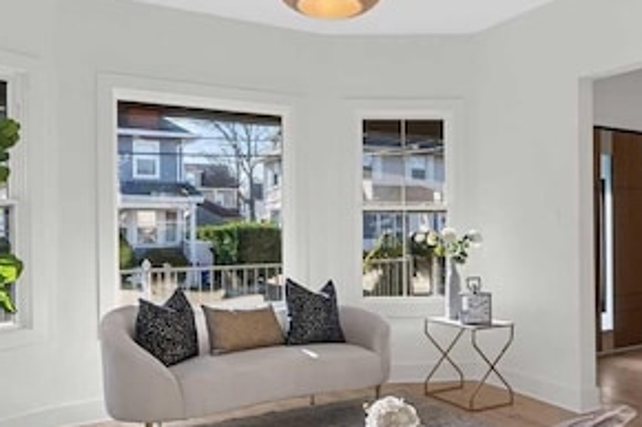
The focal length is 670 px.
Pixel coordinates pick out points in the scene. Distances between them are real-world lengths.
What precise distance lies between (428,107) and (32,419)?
3.53 metres

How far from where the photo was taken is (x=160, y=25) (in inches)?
188

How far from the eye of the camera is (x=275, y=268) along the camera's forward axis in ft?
17.4

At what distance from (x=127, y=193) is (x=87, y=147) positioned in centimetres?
50

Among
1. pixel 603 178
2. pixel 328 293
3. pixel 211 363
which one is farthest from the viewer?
pixel 603 178

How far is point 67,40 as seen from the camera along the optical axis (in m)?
4.44

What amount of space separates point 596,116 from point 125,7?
13.8 ft

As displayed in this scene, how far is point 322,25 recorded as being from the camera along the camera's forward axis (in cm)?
510

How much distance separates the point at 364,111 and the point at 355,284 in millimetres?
1381

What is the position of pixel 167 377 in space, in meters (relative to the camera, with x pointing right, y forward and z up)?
(-0.80, 3.64, -0.87)

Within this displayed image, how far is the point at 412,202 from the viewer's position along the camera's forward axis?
17.8 ft

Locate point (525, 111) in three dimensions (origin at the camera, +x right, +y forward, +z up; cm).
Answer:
(152, 481, 75)

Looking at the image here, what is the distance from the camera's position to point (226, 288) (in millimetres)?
5185

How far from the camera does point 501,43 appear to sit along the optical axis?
5041 mm

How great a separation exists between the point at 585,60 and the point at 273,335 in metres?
2.72

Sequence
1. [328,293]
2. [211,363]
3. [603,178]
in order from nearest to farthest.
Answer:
[211,363]
[328,293]
[603,178]

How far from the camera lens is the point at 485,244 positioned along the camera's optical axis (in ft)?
17.1

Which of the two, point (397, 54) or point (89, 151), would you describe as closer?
point (89, 151)

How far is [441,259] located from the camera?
5424 millimetres

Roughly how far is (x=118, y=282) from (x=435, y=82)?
2.83m

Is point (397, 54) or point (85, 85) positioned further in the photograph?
point (397, 54)

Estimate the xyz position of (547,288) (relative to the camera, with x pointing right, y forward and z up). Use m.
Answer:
(1.62, 4.62, -0.53)
